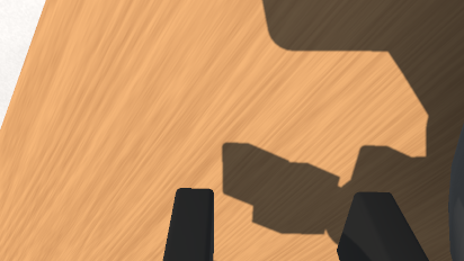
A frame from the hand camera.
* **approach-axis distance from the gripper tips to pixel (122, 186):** 3 cm
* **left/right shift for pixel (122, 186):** Left by 6 cm
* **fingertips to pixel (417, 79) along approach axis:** 3 cm
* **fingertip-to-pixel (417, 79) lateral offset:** Right by 4 cm
